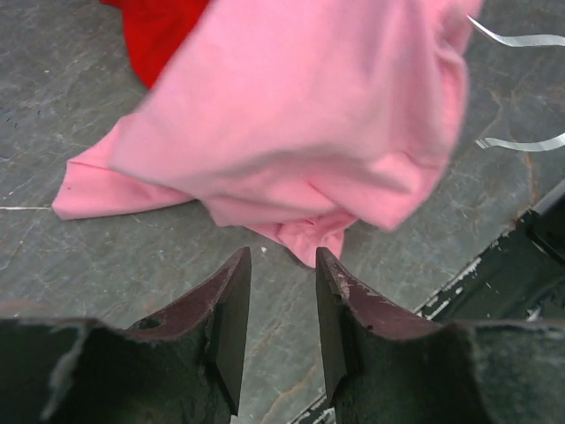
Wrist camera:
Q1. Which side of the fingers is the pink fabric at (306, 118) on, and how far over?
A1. 0.5 in right

